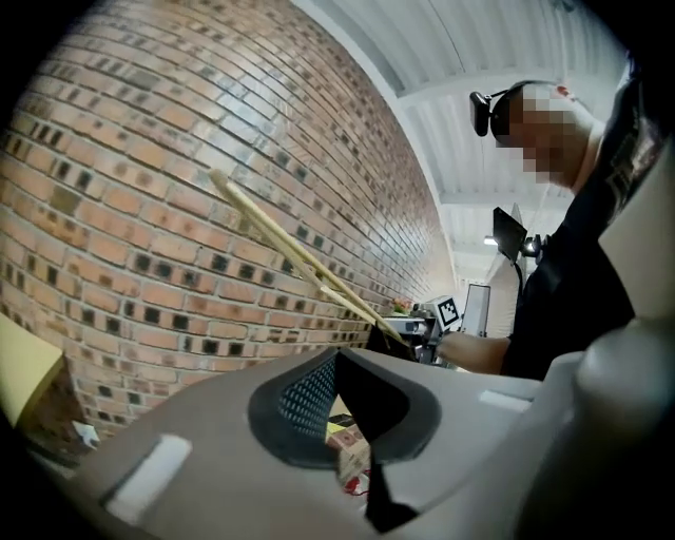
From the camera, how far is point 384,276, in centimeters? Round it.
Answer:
98 centimeters.
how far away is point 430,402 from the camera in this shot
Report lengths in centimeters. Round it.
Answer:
5 centimeters.
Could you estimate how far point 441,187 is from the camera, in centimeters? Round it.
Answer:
194 centimeters.
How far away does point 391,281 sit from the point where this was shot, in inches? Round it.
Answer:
42 inches.
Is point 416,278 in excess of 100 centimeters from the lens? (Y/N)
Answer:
Y.
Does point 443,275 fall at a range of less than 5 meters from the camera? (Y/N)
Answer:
Y.
